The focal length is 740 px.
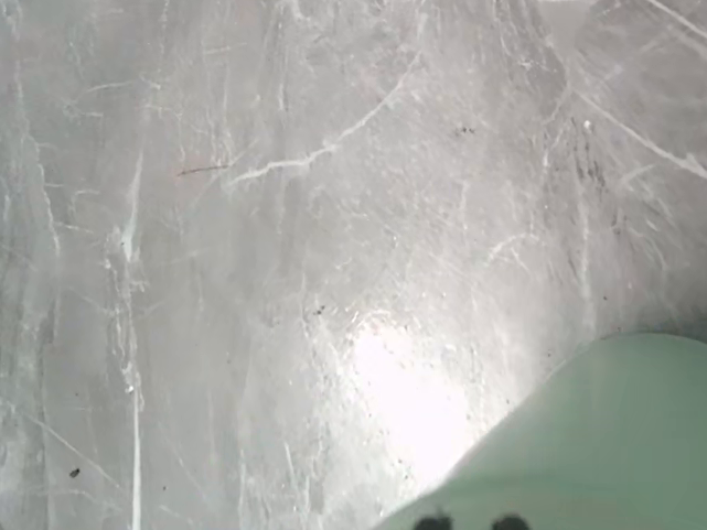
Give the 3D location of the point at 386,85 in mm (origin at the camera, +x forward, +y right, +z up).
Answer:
(278, 14, 65)

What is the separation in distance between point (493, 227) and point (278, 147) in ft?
0.31

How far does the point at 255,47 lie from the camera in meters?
0.31

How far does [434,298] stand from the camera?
0.28 meters

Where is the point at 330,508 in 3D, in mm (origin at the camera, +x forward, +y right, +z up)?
(301, -6, -83)

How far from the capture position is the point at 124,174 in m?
0.34

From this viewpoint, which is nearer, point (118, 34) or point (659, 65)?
point (659, 65)

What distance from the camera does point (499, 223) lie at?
10.27 inches

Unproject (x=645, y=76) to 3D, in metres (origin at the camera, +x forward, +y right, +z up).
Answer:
(0.233, 0.099, 0.059)

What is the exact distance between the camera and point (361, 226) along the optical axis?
0.29 meters

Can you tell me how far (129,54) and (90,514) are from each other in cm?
18.8

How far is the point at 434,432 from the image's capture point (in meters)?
0.28

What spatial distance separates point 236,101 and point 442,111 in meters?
0.09

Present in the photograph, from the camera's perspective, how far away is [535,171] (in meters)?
0.25

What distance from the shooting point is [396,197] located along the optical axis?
0.917 feet

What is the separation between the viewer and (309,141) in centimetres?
29.6

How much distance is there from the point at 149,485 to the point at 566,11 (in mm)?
249

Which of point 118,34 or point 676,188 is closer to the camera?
point 676,188

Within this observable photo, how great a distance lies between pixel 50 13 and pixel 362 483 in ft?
0.81

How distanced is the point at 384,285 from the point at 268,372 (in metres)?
0.06
